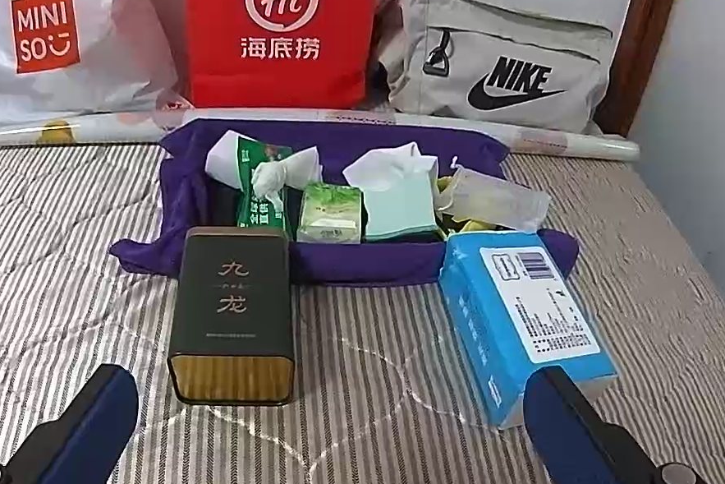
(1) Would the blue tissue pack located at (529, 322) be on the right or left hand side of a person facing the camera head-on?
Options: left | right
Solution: left
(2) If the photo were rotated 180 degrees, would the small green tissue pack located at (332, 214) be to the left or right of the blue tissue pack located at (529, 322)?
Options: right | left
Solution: right
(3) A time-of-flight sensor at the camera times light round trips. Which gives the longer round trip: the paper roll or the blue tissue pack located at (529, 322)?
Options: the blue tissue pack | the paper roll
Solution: the paper roll
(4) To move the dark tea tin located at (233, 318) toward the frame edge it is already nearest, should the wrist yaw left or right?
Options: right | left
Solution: right
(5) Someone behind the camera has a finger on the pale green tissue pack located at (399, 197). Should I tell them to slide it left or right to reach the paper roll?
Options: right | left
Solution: right
